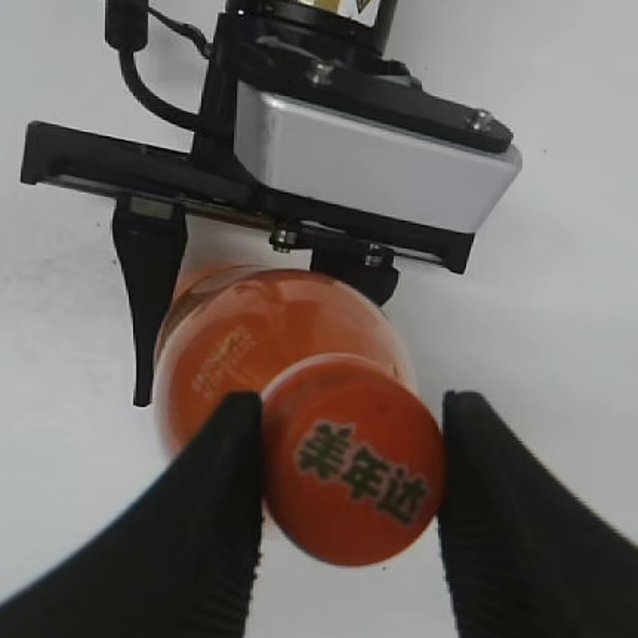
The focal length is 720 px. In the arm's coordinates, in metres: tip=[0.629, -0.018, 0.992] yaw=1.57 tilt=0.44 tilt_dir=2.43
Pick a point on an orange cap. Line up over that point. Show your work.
Orange cap: at (354, 480)
Where the gripper would land: (354, 454)
Gap right in the image ≈ -0.004 m
Gap up in the image ≈ 0.001 m
Image right, in the arm's axes = (cos(yaw), sin(yaw)) = (cos(1.57), sin(1.57)) = (0.001, 1.000)
Image up, in the arm's axes = (-sin(yaw), cos(yaw)) = (-1.000, 0.001)
Move = gap right * image right + gap up * image up = -0.004 * (0.001, 1.000) + 0.001 * (-1.000, 0.001) = (-0.001, -0.004) m
New position = tip + move = (0.629, -0.018) + (-0.001, -0.004) = (0.628, -0.022) m
Length of the move = sqrt((-0.001)^2 + (-0.004)^2) = 0.004 m
Already lined up (within 0.02 m)? 0.004 < 0.02, so yes
